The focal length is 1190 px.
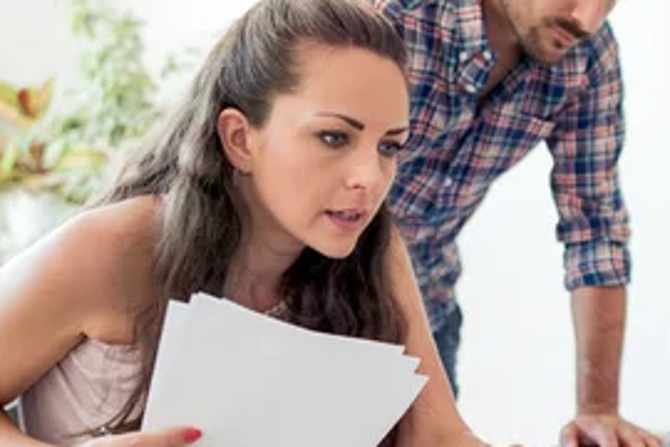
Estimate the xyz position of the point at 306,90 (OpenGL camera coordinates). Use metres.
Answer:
(-0.03, 0.13, -1.17)

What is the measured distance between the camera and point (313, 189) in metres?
1.16

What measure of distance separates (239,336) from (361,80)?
32cm

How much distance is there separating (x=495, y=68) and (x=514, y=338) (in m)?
1.34

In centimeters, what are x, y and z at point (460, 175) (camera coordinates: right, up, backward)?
(19, 7, -180)

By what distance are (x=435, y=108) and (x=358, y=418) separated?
713mm

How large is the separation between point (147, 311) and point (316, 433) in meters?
0.21

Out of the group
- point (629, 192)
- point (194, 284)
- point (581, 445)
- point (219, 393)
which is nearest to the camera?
point (219, 393)

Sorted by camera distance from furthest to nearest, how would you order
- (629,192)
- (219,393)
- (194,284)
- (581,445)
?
(629,192) → (581,445) → (194,284) → (219,393)

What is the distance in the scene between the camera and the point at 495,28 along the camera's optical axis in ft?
5.60

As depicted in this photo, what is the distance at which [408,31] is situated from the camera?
1.65 metres

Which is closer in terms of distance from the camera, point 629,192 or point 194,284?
point 194,284

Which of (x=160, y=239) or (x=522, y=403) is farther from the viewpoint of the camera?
(x=522, y=403)

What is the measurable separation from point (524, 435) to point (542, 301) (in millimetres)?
345

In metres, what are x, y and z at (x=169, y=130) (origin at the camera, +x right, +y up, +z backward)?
(-0.17, 0.10, -1.27)

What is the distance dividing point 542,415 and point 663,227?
1.86ft

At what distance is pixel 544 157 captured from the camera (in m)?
2.92

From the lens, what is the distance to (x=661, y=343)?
2.74 meters

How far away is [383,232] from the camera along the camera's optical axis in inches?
51.6

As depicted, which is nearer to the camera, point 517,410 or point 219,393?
point 219,393

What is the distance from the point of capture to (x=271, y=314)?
4.17ft

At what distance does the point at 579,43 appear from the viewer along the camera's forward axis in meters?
1.67

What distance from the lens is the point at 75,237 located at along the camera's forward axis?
1143mm
